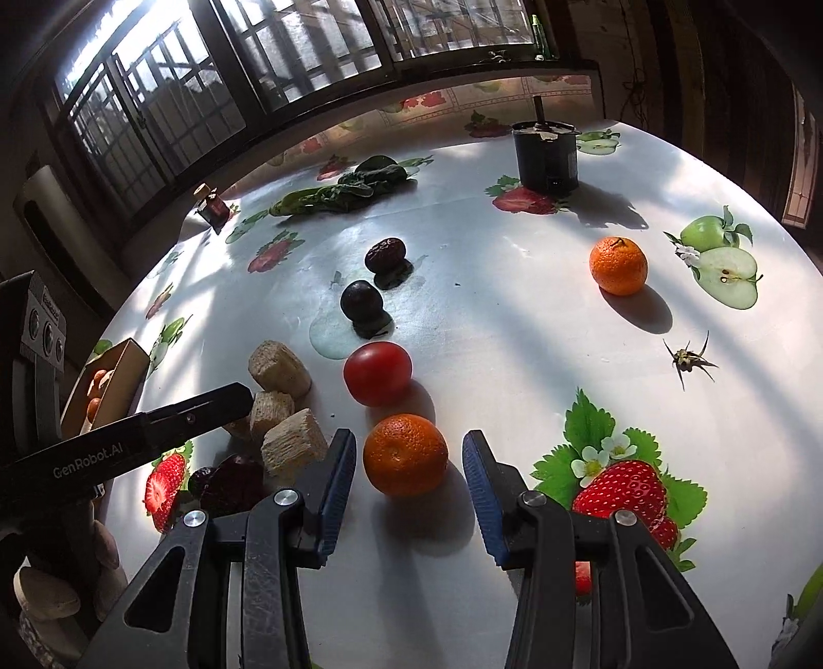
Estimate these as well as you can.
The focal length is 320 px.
**What's the distance to the black container near [547, 161] from the camera position?**
Around 21.1 centimetres.

**Tell me how far into the scene the red tomato near [378, 370] sits, measured from the camera.**
Around 13.9 centimetres.

**The orange near [404, 451] less wide than 2 centimetres? Reply YES or NO.**
NO.

**How wide is the red tomato near [378, 370], for grasping purposes?**
Around 3.2 centimetres.

